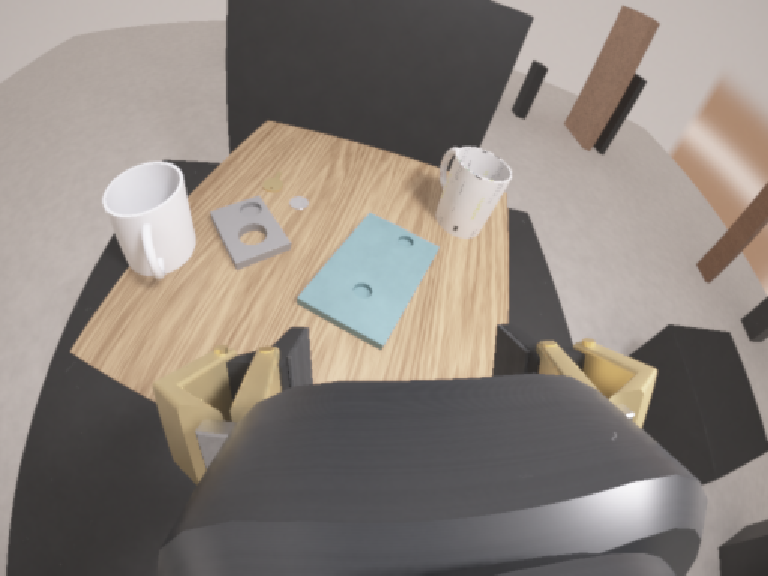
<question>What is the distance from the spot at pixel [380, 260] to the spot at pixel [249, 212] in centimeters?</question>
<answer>17</answer>
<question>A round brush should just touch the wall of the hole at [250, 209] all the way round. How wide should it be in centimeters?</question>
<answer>3</answer>
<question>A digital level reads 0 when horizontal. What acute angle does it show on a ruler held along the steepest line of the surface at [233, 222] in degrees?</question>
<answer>2</answer>
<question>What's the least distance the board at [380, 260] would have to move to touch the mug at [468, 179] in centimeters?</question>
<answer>5</answer>
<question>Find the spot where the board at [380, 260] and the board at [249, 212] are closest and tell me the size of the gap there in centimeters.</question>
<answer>5</answer>
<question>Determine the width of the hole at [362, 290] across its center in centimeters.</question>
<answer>2</answer>
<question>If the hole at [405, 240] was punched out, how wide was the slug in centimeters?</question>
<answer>2</answer>
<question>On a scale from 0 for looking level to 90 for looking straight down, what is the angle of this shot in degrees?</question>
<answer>51</answer>
